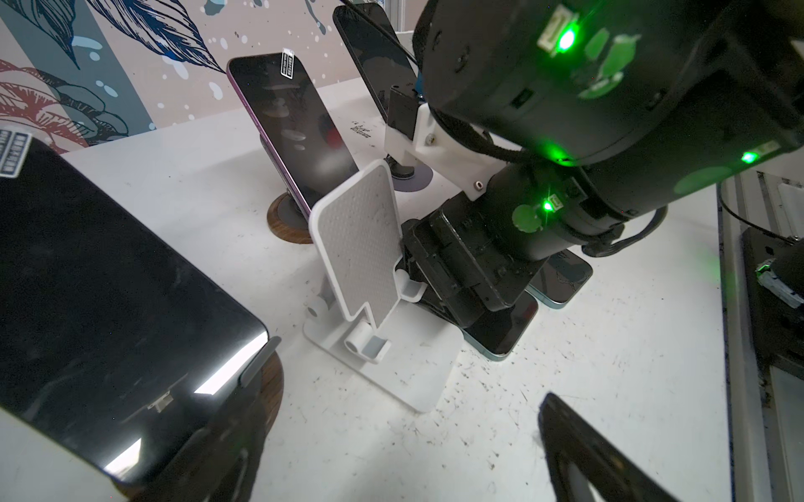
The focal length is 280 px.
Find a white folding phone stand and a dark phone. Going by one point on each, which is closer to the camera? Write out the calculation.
White folding phone stand: at (367, 323), depth ≈ 17.5 cm
Dark phone: at (565, 272), depth ≈ 26.5 cm
Comparison: 17.5 < 26.5
Closer to the camera: white folding phone stand
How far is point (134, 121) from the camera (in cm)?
44.8
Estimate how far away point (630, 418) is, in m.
0.186
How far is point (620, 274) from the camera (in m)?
0.278
